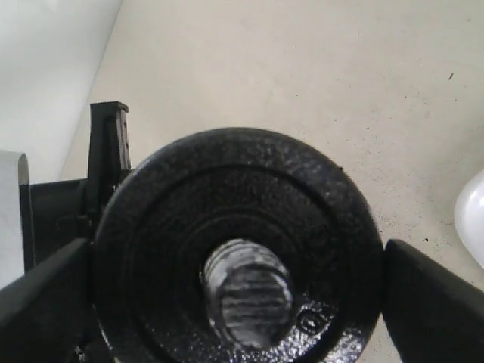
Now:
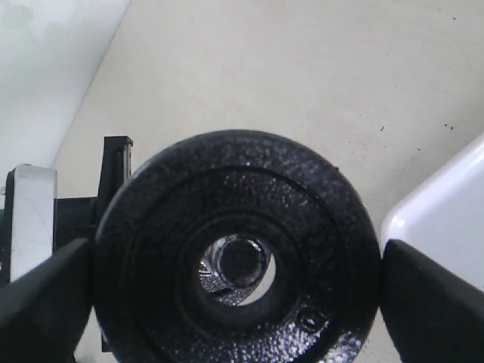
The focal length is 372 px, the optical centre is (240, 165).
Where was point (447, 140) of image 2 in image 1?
out of view
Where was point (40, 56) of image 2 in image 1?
[44, 26]
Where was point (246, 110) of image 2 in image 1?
[271, 68]
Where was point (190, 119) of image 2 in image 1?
[207, 84]
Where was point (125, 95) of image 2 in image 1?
[137, 63]
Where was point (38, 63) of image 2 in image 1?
[42, 35]
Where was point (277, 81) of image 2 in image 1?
[307, 28]
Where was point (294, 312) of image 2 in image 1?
on the gripper
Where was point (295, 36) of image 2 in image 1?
out of view
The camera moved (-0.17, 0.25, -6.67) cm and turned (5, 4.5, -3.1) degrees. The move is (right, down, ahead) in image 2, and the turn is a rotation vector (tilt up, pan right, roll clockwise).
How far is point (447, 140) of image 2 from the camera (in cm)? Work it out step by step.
In image 1: out of view, so can't triangulate
Depth ≈ 31.0 cm
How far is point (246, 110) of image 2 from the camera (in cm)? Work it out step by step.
In image 1: (271, 68)
Lens distortion: small
Corrected for the turn = (271, 68) rotated by (-5, -4.5, 3.1) degrees = (246, 103)
Shift in y = 103 - 110 = -7 px, too small to triangulate
Depth ≈ 47.7 cm
